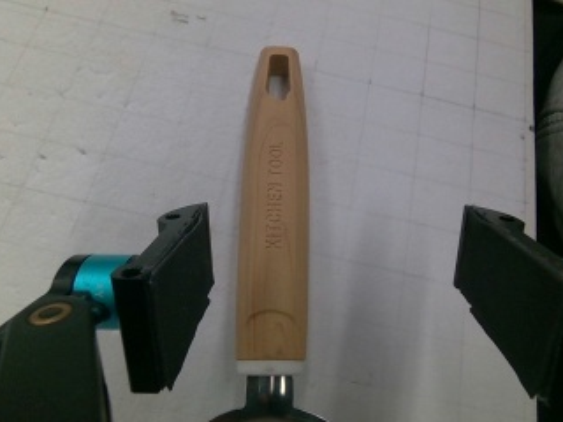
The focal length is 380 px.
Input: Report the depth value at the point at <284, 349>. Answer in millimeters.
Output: 110 millimeters
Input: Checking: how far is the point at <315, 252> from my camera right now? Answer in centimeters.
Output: 13.6 centimeters
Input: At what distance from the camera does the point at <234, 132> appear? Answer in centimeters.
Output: 15.0 centimeters
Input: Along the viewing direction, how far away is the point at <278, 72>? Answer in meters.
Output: 0.150 meters
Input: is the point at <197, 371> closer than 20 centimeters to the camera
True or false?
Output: True
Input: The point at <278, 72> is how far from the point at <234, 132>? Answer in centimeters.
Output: 2.9 centimeters
